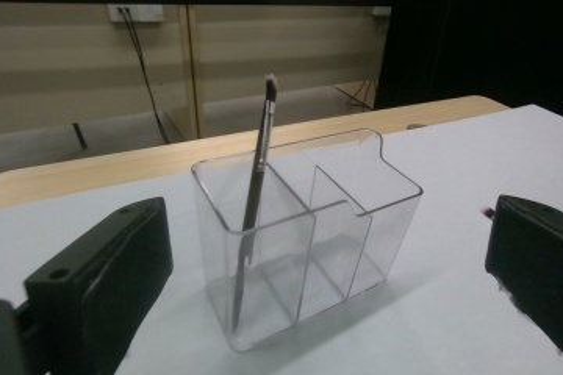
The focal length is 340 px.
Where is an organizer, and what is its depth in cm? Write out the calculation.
Location: (329, 188)
Opposite edges: (294, 142), (327, 308)
Size in pixels = sqrt((327 - 294)**2 + (308 - 142)**2) = 169 px
Real size ~ 11.1 cm
Depth = focal length * real size / size in pixels = 340 * 11.1 / 169 = 22.3 cm
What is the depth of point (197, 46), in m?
1.33
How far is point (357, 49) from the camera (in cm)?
175.4
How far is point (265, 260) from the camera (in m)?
0.16
